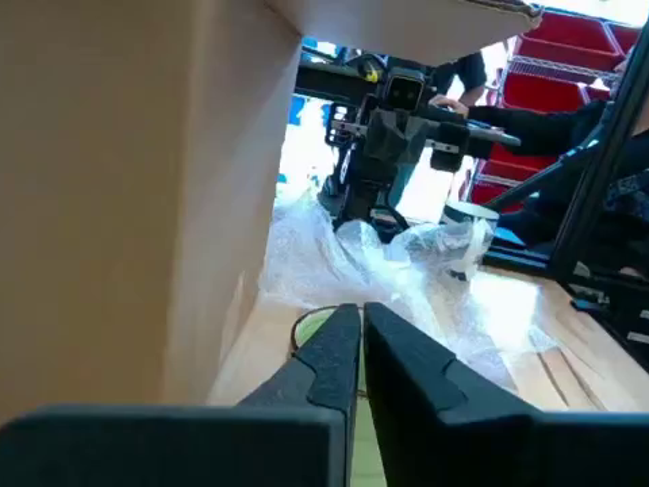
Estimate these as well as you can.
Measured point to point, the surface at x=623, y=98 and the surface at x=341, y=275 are 48 cm apart.
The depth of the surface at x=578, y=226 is 66 cm.
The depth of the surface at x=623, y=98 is 61 cm.
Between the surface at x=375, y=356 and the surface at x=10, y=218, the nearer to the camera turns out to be the surface at x=375, y=356.
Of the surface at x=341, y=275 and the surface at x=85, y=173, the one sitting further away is the surface at x=341, y=275.
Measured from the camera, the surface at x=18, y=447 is 4 cm away.
